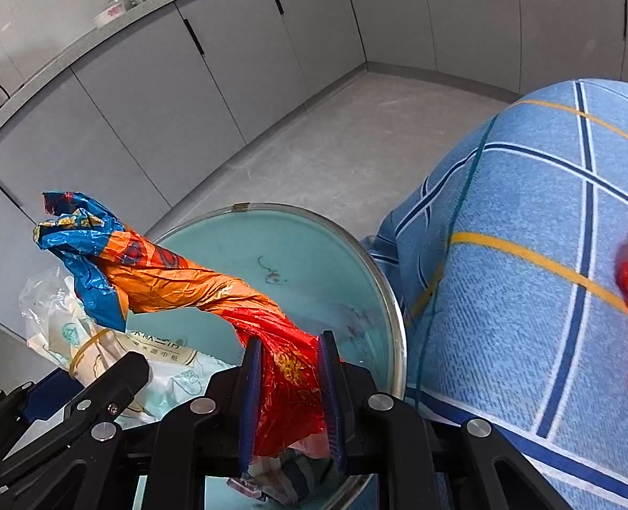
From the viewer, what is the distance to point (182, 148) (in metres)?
1.049

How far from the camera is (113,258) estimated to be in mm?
97

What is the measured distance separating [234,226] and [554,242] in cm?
20.1

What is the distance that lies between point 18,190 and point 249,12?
991mm

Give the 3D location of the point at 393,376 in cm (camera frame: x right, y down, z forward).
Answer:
(3.5, 5.2, 13.1)

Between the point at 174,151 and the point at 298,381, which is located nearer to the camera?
the point at 298,381

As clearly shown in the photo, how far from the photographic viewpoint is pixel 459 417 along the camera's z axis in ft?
0.327

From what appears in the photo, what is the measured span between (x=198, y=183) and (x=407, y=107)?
0.944 meters

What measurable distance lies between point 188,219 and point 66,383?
114.1 cm

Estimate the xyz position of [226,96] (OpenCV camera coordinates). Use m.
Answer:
(-0.308, -0.587, 1.070)

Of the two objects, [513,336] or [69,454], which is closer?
[69,454]

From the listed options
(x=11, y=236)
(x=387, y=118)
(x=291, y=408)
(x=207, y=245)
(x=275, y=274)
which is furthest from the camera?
(x=387, y=118)

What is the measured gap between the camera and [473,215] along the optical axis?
0.506 feet

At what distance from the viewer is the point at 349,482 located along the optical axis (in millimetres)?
108

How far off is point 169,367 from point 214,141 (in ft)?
3.751

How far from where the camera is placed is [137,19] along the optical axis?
680 mm

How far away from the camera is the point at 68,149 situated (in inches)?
29.10

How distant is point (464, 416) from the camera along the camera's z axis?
99 millimetres

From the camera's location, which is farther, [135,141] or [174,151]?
[174,151]

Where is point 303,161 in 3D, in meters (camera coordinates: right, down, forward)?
(-0.037, -0.365, 1.236)

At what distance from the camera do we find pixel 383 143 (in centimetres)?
119.3

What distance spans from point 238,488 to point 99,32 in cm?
107.6

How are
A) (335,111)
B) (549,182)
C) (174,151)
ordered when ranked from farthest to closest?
(335,111), (174,151), (549,182)
